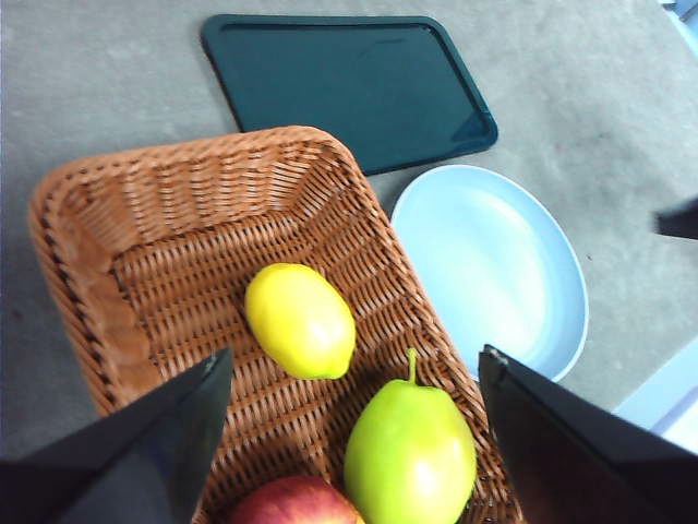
Q1. Which is at less depth: the spot at (x=45, y=476) or the spot at (x=591, y=55)? Tell me briefly.
A1. Going with the spot at (x=45, y=476).

Q2. Which is at less depth: the spot at (x=566, y=204) or the spot at (x=123, y=478)? Tell me briefly.
A2. Going with the spot at (x=123, y=478).

Q3. Which is at less depth: the spot at (x=440, y=177) or the spot at (x=87, y=376)? Tell me briefly.
A3. Going with the spot at (x=87, y=376).

Q4. From the camera, how far is the spot at (x=297, y=361), in centimeters? Tell me briefly.
A4. Somewhere near 28.0 cm.

